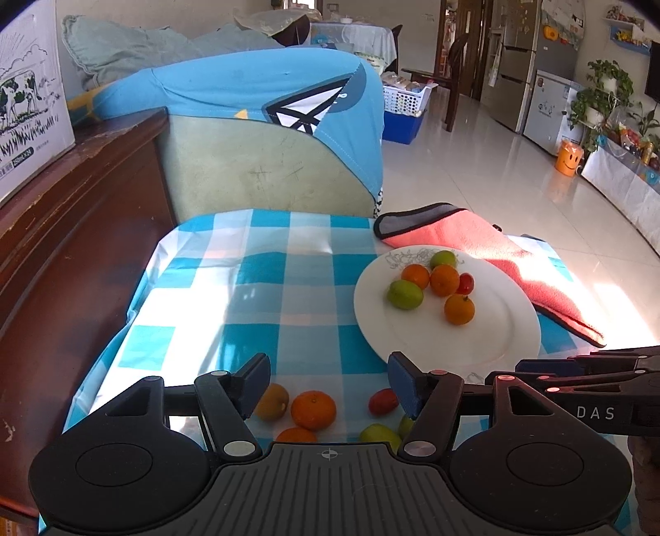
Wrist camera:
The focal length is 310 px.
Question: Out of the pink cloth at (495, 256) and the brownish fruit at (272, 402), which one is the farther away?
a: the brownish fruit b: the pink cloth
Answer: b

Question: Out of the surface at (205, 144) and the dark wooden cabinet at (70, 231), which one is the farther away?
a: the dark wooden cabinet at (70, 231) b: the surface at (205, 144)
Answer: b

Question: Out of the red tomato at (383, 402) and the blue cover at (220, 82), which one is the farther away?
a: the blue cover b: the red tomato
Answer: a

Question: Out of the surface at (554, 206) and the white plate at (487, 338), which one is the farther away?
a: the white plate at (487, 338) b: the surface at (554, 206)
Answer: b

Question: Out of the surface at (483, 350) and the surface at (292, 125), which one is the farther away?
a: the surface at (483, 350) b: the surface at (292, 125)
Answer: b

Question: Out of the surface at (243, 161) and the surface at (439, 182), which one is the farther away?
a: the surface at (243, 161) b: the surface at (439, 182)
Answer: b

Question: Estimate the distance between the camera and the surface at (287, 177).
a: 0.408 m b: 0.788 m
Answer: a

